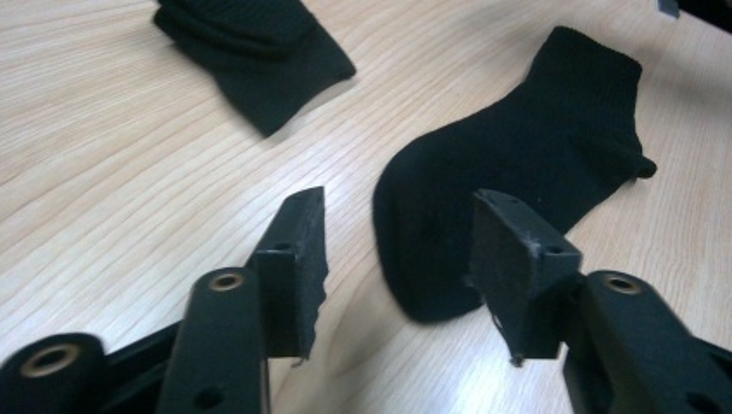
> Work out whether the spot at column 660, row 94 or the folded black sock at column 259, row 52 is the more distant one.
The spot at column 660, row 94.
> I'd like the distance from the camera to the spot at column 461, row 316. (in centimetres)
14.0 cm.
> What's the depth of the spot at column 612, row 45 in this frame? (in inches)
12.3 in.
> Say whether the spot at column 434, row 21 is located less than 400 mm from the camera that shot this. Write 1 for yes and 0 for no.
1
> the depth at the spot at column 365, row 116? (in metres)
0.195 m.
